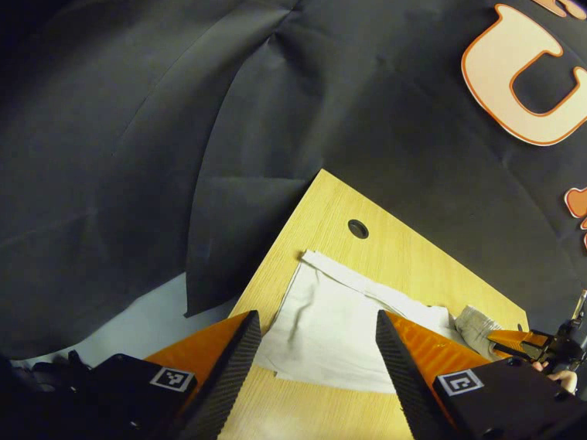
Operator: Looking at this photo, what's the depth of the spot at (407, 349)?
A) 4 inches B) 6 inches
Robot: A
Operator: From the camera, how far is the spot at (223, 348)?
A) 4 inches B) 8 inches C) 17 inches D) 2 inches
Robot: A
Operator: Could you estimate how far the spot at (437, 318) is from the camera?
A) 16 inches B) 8 inches
Robot: A
Operator: Has the spot at (458, 306) got more than 8 inches of space between it and the camera?
A) No B) Yes
Robot: B
Operator: What distance separates the spot at (395, 353) from the spot at (458, 306)?
A) 3 inches B) 20 inches C) 6 inches D) 11 inches
Robot: B
Operator: The spot at (162, 370) is how far from the camera?
A) 6 inches B) 3 inches
Robot: B
Operator: What is the distance between the camera and the spot at (422, 312)?
A) 16 inches B) 29 inches
Robot: A
Operator: Say the depth of the spot at (395, 353).
A) 2 inches B) 3 inches C) 4 inches
Robot: C
